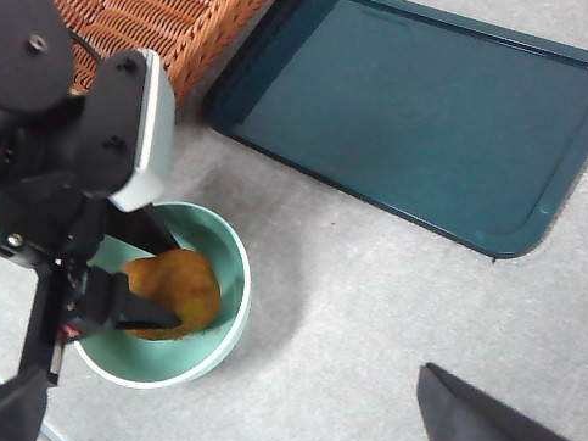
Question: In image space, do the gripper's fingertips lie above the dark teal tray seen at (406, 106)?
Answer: No.

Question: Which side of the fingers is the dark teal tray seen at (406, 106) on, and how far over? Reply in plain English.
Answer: The off-center distance of the dark teal tray seen at (406, 106) from the gripper centerline is 126 millimetres to the right.

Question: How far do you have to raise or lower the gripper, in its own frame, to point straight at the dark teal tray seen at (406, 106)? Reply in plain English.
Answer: The gripper's vertical error to the dark teal tray seen at (406, 106), expressed in its own frame, is 25 millimetres up.

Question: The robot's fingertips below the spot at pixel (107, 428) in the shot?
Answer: No.

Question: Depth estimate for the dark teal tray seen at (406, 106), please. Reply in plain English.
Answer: The distance from the camera to the dark teal tray seen at (406, 106) comes out to 400 millimetres.

